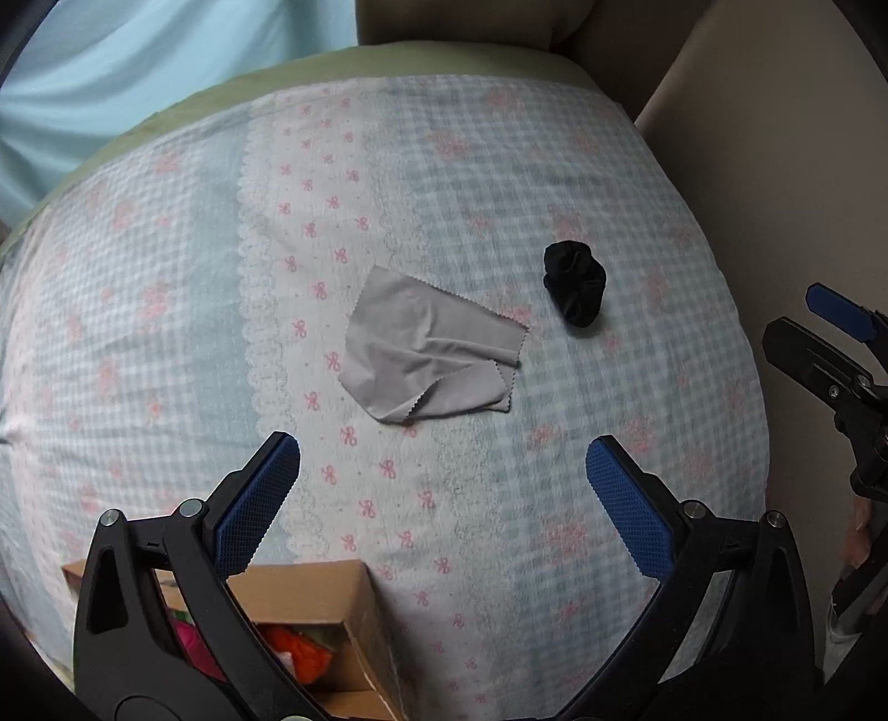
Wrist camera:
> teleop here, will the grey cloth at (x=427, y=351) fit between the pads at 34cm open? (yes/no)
yes
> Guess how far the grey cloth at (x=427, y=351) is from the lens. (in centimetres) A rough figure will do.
roughly 27cm
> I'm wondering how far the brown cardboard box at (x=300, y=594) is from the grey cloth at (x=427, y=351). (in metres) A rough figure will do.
roughly 0.21m
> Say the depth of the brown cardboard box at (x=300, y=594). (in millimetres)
roughly 165mm
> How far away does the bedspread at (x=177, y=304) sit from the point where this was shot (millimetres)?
roughly 259mm
